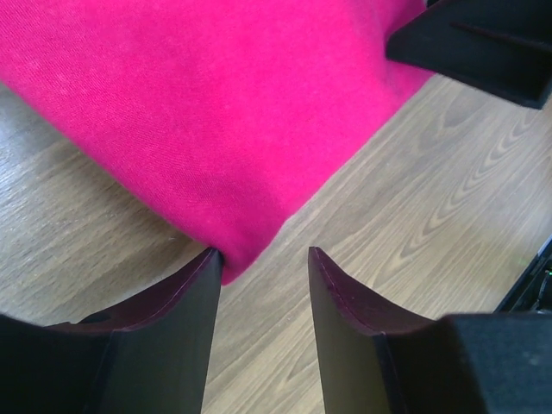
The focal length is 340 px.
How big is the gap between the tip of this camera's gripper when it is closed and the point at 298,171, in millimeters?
42

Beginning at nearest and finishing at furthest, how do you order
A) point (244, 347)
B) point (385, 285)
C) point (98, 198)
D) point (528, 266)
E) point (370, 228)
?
point (98, 198) → point (244, 347) → point (370, 228) → point (385, 285) → point (528, 266)

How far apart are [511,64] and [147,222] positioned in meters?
0.18

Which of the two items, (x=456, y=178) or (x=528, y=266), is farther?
(x=528, y=266)

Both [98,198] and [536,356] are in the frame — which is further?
[98,198]

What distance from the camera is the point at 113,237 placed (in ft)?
0.49

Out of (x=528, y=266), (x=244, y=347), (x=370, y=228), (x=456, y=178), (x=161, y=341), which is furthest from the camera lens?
(x=528, y=266)

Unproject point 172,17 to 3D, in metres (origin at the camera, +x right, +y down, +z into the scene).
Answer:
(-0.039, -0.072, 0.124)

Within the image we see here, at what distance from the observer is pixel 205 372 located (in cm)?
11.5

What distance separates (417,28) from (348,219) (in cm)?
11.6

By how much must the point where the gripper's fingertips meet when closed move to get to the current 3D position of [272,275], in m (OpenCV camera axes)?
(0.003, 0.020, 0.053)

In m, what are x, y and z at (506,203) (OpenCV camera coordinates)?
(0.238, -0.007, 0.349)

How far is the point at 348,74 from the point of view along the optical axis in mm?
169

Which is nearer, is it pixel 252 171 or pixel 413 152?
pixel 252 171

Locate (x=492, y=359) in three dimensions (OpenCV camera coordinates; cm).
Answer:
(2.0, 1.4, 3.1)

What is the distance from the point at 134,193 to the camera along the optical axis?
0.401 feet

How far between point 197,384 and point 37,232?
90 mm

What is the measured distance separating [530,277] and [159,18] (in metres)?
0.48

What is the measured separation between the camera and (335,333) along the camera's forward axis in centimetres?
7.8

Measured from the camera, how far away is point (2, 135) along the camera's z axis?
0.12m

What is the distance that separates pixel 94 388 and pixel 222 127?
0.10 metres

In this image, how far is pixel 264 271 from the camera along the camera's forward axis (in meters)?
0.20

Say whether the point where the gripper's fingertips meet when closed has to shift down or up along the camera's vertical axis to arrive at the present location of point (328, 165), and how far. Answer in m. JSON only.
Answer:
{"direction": "up", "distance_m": 0.042}

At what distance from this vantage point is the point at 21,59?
97 mm

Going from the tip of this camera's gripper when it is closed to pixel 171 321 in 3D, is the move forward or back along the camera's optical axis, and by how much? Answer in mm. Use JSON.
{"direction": "back", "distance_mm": 73}

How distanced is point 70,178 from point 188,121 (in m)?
0.06

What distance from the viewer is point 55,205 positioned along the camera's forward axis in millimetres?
135
